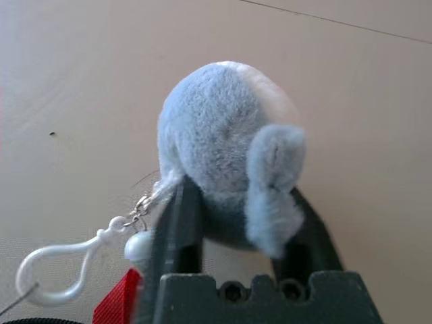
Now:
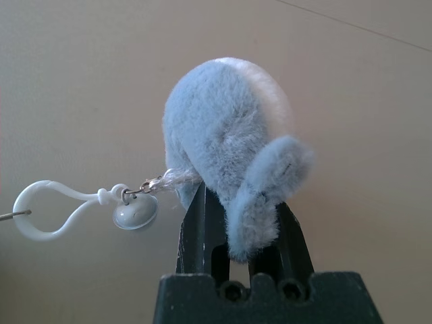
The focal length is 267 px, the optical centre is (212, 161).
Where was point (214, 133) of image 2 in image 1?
moved
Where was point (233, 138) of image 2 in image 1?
moved
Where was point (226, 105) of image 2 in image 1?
moved
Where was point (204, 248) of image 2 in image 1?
on the gripper
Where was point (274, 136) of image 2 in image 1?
moved
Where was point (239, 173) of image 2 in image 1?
moved
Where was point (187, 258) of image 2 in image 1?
on the gripper
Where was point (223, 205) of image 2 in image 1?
moved
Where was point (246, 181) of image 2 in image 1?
moved
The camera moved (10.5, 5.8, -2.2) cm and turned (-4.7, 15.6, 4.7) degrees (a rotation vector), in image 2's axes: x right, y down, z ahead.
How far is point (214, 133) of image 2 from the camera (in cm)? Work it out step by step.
Same point in image 1: it moved, so can't triangulate
Depth: about 9.3 cm
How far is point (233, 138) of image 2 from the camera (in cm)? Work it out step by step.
Same point in image 1: it moved, so can't triangulate
Depth: about 9.0 cm
